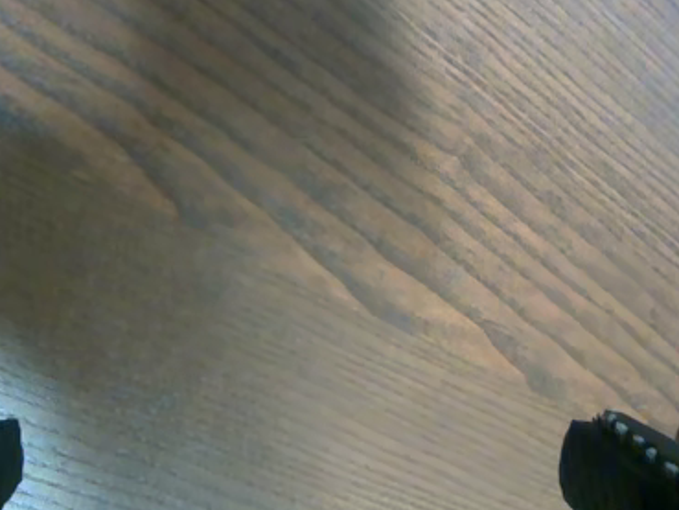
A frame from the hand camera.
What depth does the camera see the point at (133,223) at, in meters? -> 0.183 meters
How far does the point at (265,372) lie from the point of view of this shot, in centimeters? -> 20.4 centimeters
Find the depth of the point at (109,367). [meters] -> 0.180 meters
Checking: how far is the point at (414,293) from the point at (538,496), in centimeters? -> 10.8 centimeters
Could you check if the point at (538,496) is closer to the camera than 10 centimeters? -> no
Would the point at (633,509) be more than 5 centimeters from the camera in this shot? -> yes
